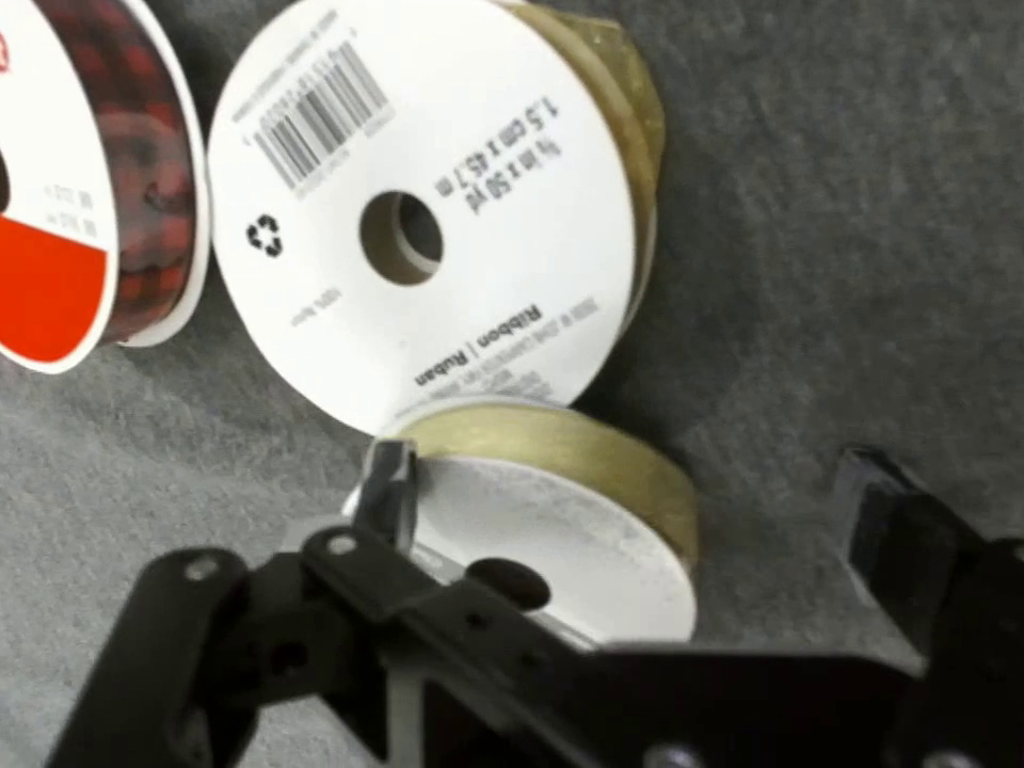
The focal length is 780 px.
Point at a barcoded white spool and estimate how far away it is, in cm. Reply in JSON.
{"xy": [488, 128], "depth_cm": 14.1}
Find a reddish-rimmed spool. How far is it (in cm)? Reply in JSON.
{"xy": [16, 181], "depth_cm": 16.7}
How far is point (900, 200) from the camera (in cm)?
14.0
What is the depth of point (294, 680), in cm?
11.5
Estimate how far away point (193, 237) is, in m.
0.175
